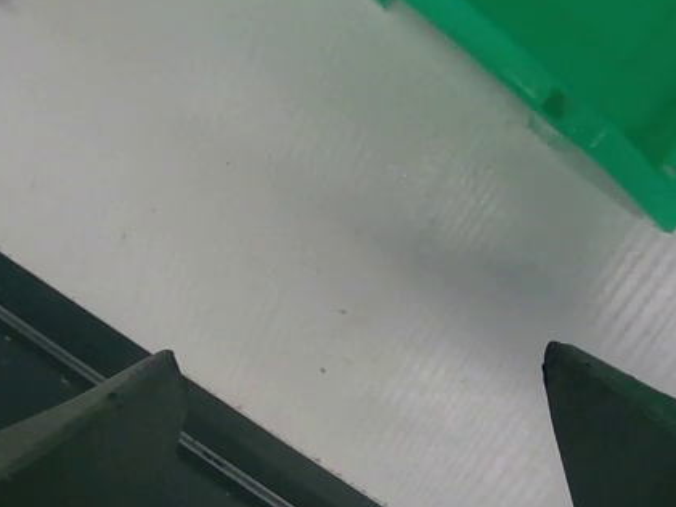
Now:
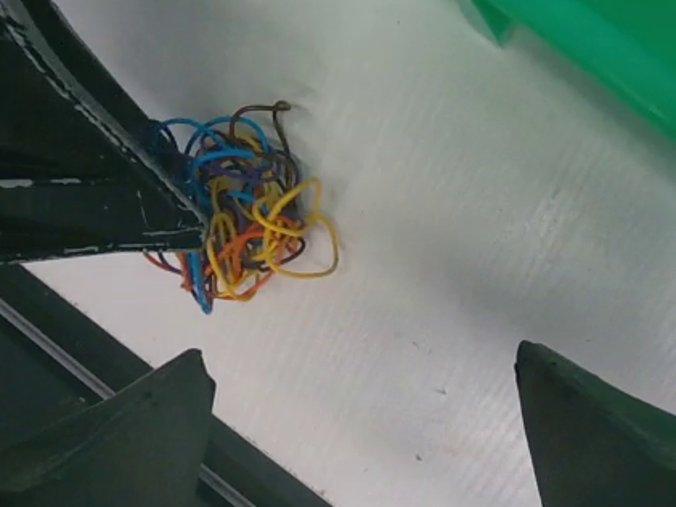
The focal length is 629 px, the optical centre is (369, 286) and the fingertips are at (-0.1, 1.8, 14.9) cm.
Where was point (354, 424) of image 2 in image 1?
[265, 345]
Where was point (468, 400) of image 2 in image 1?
[366, 318]
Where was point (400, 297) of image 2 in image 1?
[303, 231]
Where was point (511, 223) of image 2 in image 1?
[396, 163]
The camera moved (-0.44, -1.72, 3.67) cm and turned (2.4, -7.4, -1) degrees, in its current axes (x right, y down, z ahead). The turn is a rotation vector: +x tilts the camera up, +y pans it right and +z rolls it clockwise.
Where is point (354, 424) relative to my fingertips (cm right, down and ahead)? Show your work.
Match in image 1: (265, 345)
Lens distortion: small
Without the rotation = (265, 345) rotated by (-2.4, 7.4, 1) degrees = (346, 370)
Disparity in y = 370 − 424 = -54 px
Pixels from centre = 370 − 286 = 84 px
Depth = (focal length × move down − pixels from centre × move ahead) / disparity = (629 × (-1.72) − 84 × 3.67) / (-54) = (-1081.88 − 308.28) / (-54) = -1390.16 / (-54) = 25.7 cm
Right of the camera = (x − centre x) × depth / focal length = (354 − 369) × 25.7 / 629 = -0.6 cm
Down from the camera = (y − centre y) × depth / focal length = (424 − 286) × 25.7 / 629 = 5.6 cm
From the fingertips = (right, down, depth) − fingertips = (-0.6, 5.6, 25.7) − (-0.1, 1.8, 14.9) = (-0.5, 3.8, 10.8) cm
If I closed now, would that point be between the fingertips? no
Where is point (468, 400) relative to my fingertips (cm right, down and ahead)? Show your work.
Match in image 1: (366, 318)
Lens distortion: small
Without the rotation = (366, 318) rotated by (-2.4, 7.4, 1) degrees = (447, 346)
Disparity in y = 346 − 400 = -54 px
Pixels from centre = 346 − 286 = 60 px
Depth = (focal length × move down − pixels from centre × move ahead) / disparity = (629 × (-1.72) − 60 × 3.67) / (-54) = (-1081.88 − 220.2) / (-54) = -1302.08 / (-54) = 24.1 cm
Right of the camera = (x − centre x) × depth / focal length = (468 − 369) × 24.1 / 629 = 3.8 cm
Down from the camera = (y − centre y) × depth / focal length = (400 − 286) × 24.1 / 629 = 4.4 cm
From the fingertips = (right, down, depth) − fingertips = (3.8, 4.4, 24.1) − (-0.1, 1.8, 14.9) = (3.9, 2.6, 9.2) cm
If I closed now, would that point be between the fingertips? no
